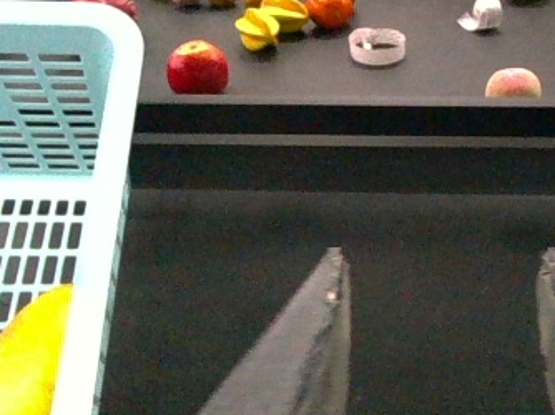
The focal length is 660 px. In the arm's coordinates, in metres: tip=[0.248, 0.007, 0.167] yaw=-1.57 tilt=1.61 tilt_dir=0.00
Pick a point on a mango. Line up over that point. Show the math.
Mango: pixel (7, 382)
Where the gripper would land: below the image
Error right in the image ≈ -0.248 m
Error up in the image ≈ 0.209 m
Image right, in the arm's axes = (cos(yaw), sin(yaw)) = (cos(-1.57), sin(-1.57)) = (0.001, -1.000)
Image up, in the arm's axes = (-sin(yaw), cos(yaw)) = (1.000, 0.001)
Move = error right · image right + error up · image up = -0.248 · (0.001, -1.000) + 0.209 · (1.000, 0.001) = (0.209, 0.248) m
Target = tip + move = (0.248, 0.007) + (0.209, 0.248) = (0.457, 0.255) m
Length of the move = √(0.209² + 0.248²) = 0.324 m
Lined up already (within 0.02 m)? 0.324 ≥ 0.02, so no
